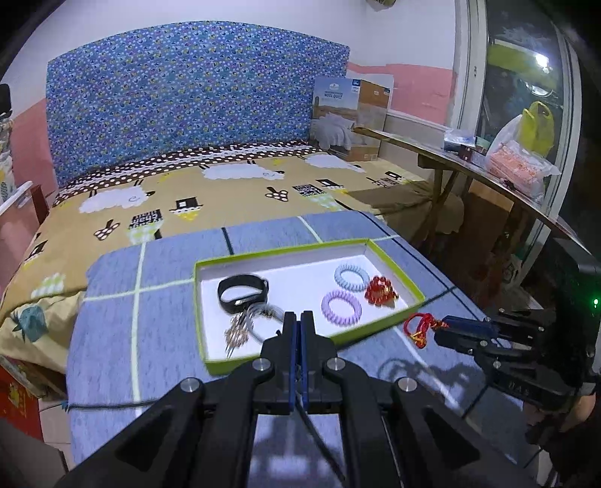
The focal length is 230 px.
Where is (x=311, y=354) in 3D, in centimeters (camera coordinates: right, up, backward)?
(0.6, -3.9, -8.8)

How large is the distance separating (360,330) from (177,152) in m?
1.294

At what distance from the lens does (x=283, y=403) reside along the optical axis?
0.209 ft

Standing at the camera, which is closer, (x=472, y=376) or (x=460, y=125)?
(x=472, y=376)

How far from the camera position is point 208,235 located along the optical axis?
39.4 centimetres

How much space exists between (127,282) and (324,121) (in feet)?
4.603

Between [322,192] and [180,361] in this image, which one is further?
[322,192]

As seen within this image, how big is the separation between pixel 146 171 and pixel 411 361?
119.5cm

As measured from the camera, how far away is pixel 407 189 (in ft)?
2.970

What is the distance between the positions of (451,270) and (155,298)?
1.404m

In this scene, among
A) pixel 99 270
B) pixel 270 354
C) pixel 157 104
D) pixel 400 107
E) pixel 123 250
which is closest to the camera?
pixel 270 354

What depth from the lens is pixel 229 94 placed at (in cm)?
103.8

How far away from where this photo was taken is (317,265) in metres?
0.358

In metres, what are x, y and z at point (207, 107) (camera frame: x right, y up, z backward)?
(-0.501, 0.842, -1.023)

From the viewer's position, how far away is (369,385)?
67 millimetres

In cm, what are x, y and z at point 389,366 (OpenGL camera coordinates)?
(10.4, -12.3, -22.7)

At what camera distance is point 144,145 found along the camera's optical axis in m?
0.954

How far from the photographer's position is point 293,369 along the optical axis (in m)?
0.079

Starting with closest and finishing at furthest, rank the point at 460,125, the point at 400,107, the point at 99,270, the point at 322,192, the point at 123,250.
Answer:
the point at 99,270 → the point at 123,250 → the point at 322,192 → the point at 460,125 → the point at 400,107

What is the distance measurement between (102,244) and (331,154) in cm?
127.2

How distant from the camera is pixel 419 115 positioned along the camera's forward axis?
1.071 metres

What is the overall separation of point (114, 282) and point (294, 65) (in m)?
1.511

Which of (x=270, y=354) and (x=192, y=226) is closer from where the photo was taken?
(x=270, y=354)
